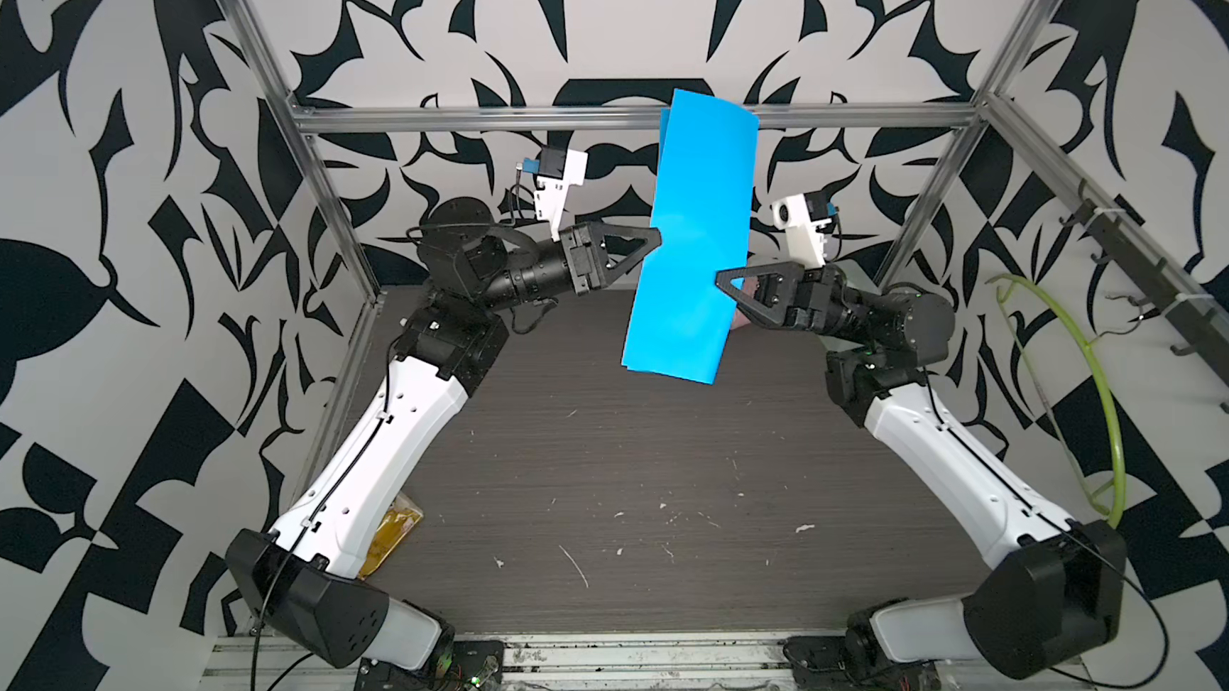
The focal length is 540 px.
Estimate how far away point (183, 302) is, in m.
0.725
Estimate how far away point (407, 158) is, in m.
1.016
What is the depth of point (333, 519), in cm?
41.4
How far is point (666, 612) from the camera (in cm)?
80.9
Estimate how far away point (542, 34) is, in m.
0.844
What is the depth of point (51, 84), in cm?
54.2
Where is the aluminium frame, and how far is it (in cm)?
(250, 670), 37.6 cm
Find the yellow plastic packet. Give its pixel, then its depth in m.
(398, 520), 0.878 m
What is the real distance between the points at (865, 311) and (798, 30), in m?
0.546
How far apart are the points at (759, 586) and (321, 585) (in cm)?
66.0
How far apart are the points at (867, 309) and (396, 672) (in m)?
0.652
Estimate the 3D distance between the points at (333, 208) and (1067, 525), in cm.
118.6
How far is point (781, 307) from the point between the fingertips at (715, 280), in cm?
7.1
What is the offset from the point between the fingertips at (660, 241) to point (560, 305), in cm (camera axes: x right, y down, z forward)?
-10.5, 6.5, 1.4
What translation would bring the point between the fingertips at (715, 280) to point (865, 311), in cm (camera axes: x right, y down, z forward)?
15.7, 3.0, 1.0
